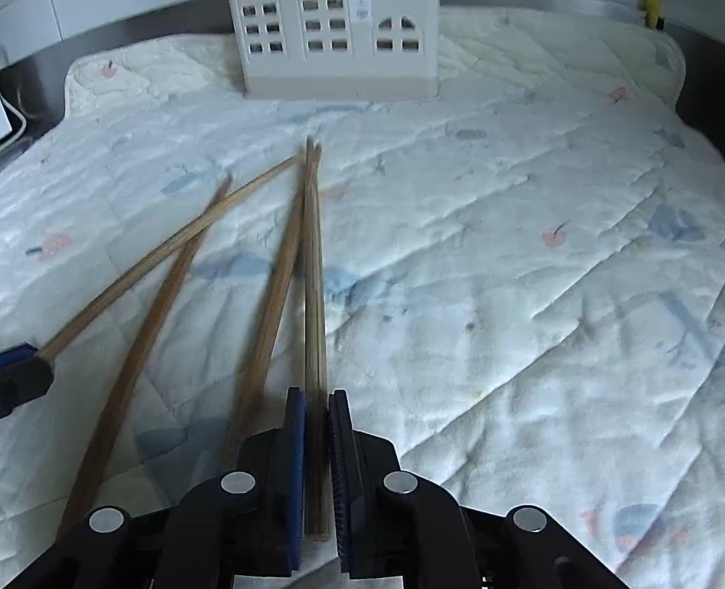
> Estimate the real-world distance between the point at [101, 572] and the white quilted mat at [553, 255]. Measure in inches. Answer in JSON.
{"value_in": 8.0}
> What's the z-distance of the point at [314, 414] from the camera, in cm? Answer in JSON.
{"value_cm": 13.2}
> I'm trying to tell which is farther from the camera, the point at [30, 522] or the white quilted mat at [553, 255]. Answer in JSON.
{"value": "white quilted mat at [553, 255]"}
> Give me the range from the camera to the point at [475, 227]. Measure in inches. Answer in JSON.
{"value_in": 8.1}
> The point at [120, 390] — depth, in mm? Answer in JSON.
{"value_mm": 138}
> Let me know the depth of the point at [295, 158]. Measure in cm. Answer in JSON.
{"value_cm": 26.7}
